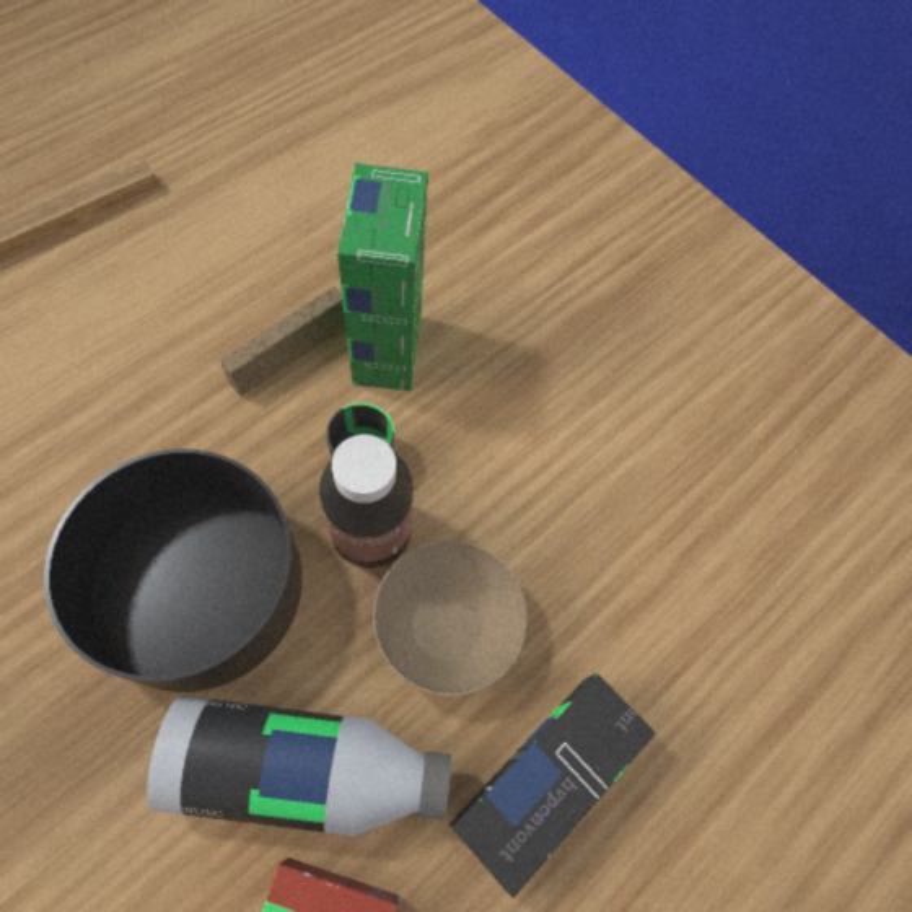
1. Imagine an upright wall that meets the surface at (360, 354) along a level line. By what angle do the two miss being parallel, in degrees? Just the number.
0
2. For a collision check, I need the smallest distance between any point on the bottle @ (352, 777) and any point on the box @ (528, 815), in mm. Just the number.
5
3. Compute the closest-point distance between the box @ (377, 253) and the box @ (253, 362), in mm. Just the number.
9
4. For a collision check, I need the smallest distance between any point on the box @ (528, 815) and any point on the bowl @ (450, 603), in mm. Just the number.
33
